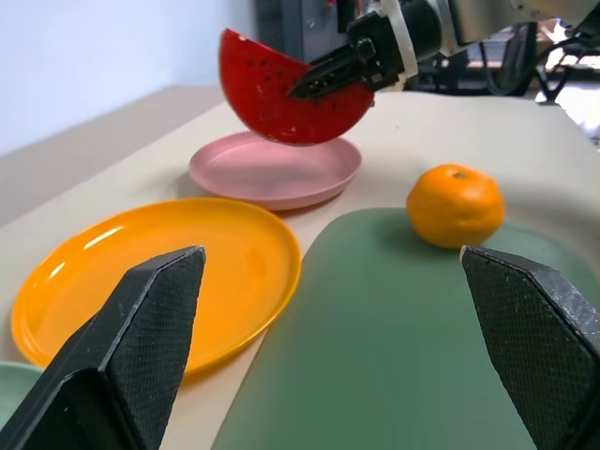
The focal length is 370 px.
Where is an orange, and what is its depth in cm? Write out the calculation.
Pixel: (455, 203)
Endpoints: (407, 206), (503, 206)
Apparent span = 503 - 407 = 96 px
Real span ~ 7.2 cm
Distance from the camera = focal length * real span / apparent span = 370 * 7.2 / 96 = 27.8 cm
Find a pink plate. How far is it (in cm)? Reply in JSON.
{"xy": [277, 177], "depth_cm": 41.6}
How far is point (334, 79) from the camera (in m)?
0.330
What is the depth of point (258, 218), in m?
0.331
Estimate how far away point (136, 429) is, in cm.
6.3
